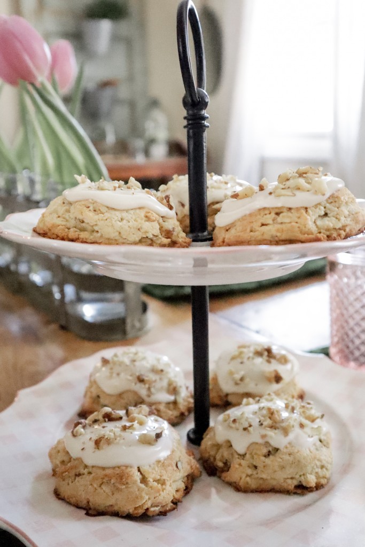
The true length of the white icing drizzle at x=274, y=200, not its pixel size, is 2.6 in.
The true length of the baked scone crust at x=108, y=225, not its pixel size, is 3.0 in.
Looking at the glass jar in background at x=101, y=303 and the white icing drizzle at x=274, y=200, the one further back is the glass jar in background.
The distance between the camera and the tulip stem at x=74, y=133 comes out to 24.5 in.
